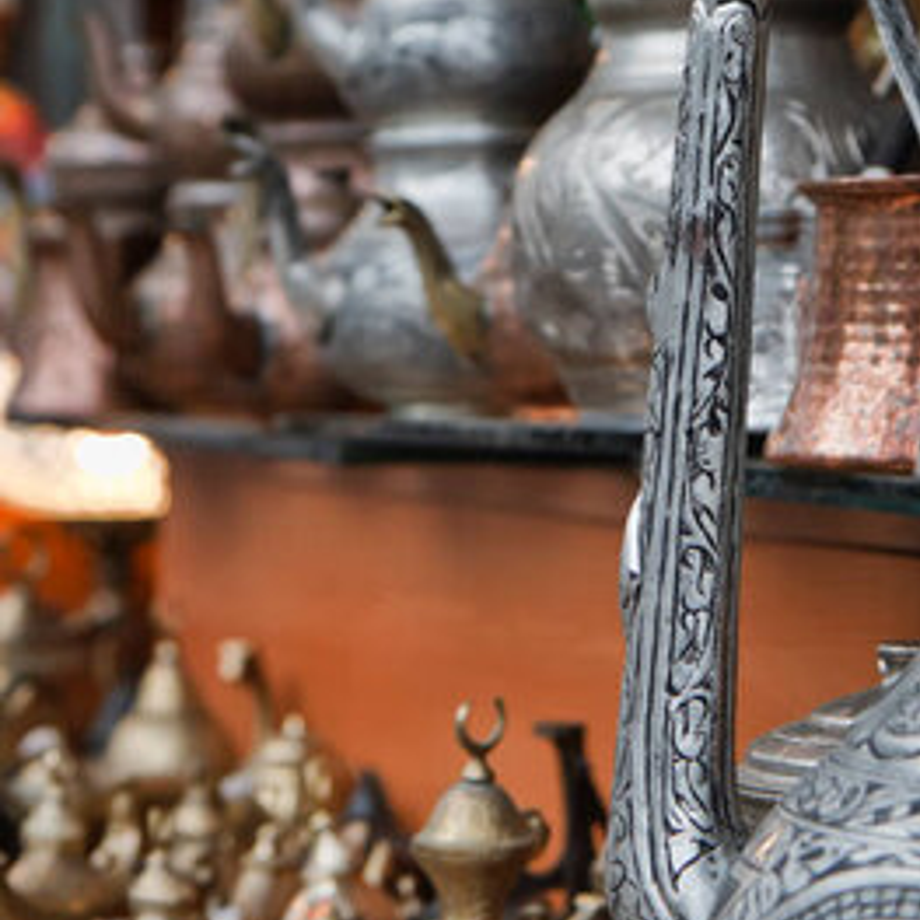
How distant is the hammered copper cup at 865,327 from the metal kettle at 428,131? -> 0.41 meters.
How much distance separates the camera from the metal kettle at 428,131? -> 1.85 meters.
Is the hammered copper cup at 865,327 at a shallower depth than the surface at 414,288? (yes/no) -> Yes.
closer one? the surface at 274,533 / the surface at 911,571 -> The surface at 911,571.
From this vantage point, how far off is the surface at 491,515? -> 1.90 meters.
